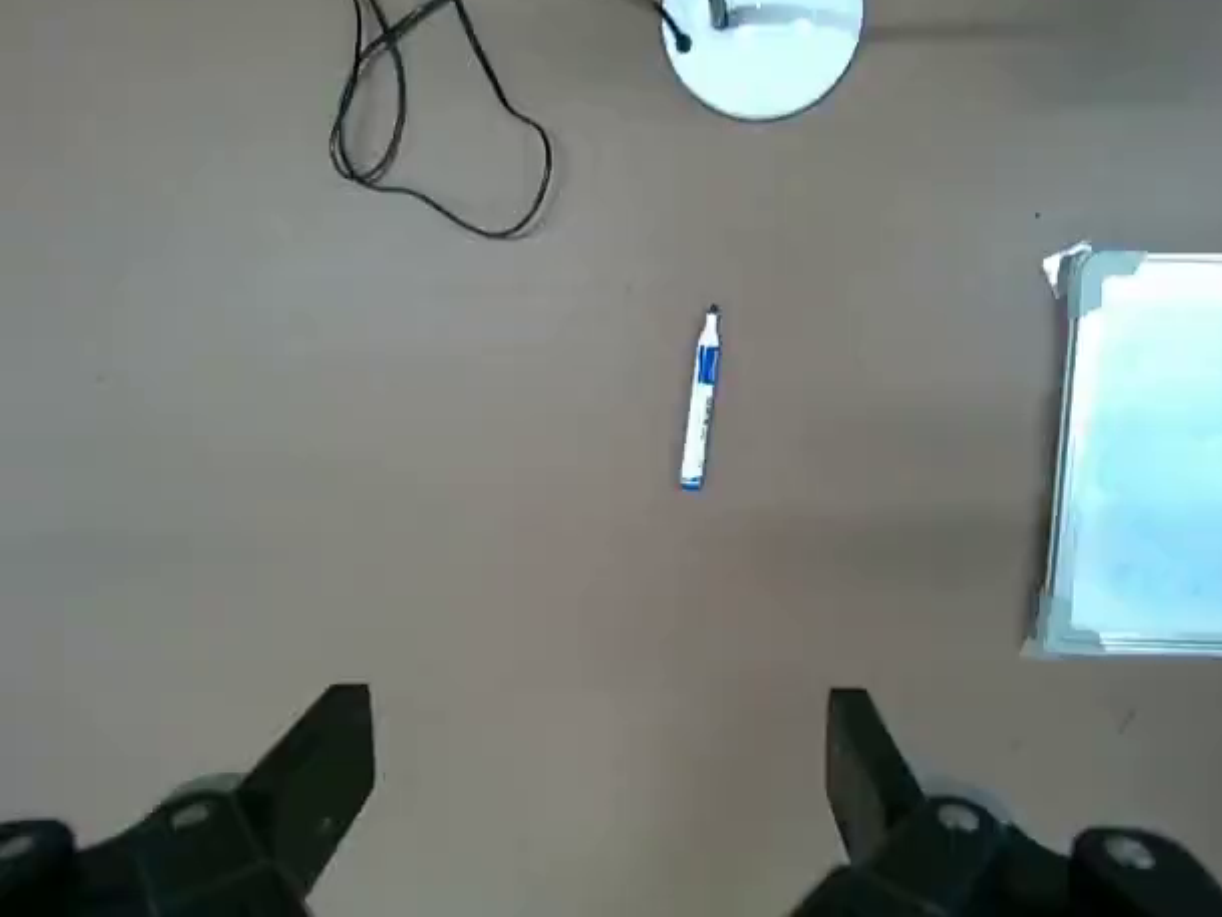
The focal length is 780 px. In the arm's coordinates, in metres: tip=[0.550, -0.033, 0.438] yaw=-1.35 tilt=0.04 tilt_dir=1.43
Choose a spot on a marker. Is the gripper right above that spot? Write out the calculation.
Marker: at (707, 346)
Going straight down, the gripper lands at: (664, 447)
Error right in the image ~ 0.031 m
Error up in the image ~ 0.076 m
Image right, in the arm's axes = (cos(yaw), sin(yaw)) = (cos(-1.35), sin(-1.35)) = (0.219, -0.976)
Image up, in the arm's axes = (-sin(yaw), cos(yaw)) = (0.976, 0.219)
Move = error right * image right + error up * image up = 0.031 * (0.219, -0.976) + 0.076 * (0.976, 0.219) = (0.081, -0.014) m
New position = tip + move = (0.550, -0.033) + (0.081, -0.014) = (0.631, -0.047) m
Length of the move = sqrt(0.081**2 + (-0.014)**2) = 0.082 m
Lined up (within 0.02 m)? 0.082 >= 0.02, so no
